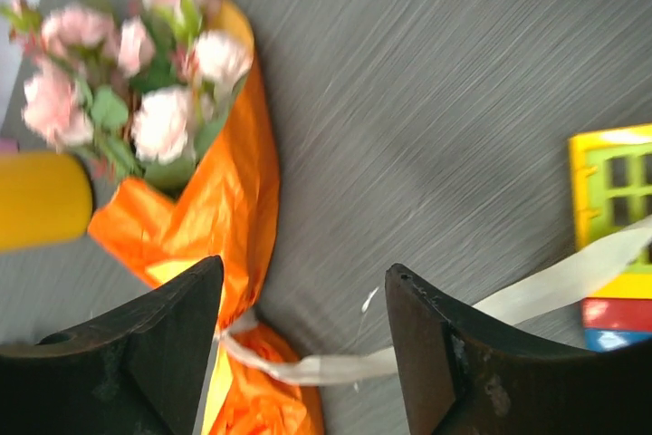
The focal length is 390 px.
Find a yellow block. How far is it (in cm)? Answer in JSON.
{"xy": [7, 201], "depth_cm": 42.4}
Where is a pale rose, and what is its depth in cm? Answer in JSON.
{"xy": [55, 118], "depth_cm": 33.5}
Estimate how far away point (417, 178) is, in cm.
30.2
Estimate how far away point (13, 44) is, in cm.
53.9
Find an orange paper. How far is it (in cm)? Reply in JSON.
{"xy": [159, 235], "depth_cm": 29.6}
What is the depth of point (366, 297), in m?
0.34
